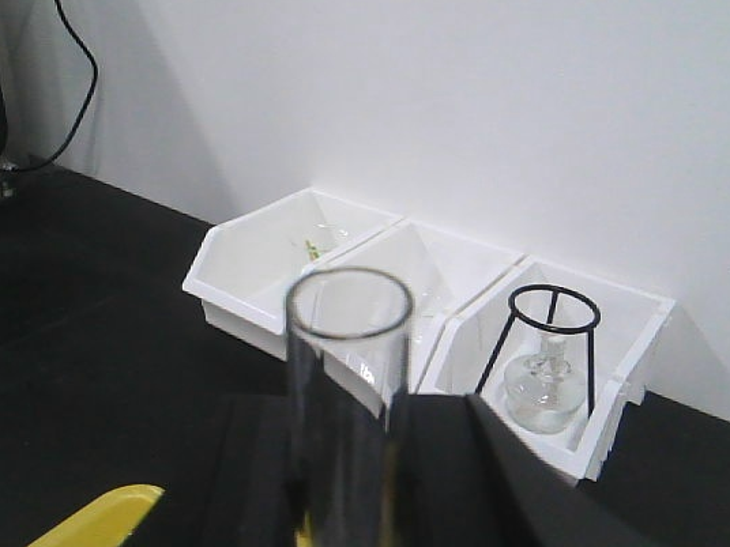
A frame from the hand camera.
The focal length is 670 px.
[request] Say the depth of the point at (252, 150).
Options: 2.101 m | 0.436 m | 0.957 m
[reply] 0.957 m
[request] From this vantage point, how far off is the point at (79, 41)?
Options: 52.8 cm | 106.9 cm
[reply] 106.9 cm
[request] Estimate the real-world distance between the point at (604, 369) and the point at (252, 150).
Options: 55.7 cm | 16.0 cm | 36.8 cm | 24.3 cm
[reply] 55.7 cm
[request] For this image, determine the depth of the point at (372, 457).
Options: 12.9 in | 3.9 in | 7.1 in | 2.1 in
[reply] 3.9 in
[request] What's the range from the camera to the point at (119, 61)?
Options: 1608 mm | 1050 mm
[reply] 1050 mm
